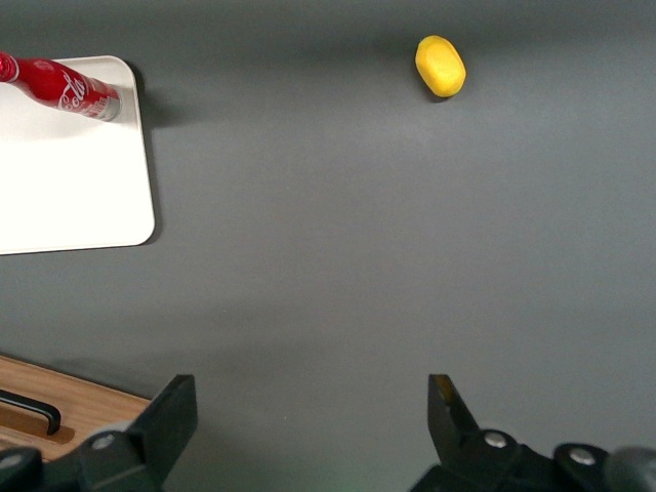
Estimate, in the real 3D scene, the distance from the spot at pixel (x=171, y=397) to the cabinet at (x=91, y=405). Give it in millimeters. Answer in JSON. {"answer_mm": 581}
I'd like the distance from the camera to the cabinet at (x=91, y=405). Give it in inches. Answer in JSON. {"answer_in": 22.8}
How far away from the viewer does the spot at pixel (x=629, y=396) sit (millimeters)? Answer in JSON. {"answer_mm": 639}
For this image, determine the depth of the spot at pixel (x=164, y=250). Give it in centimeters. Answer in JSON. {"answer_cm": 60.1}
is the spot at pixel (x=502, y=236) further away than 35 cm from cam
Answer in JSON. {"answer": true}
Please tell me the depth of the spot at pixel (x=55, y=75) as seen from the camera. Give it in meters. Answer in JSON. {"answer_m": 0.444}
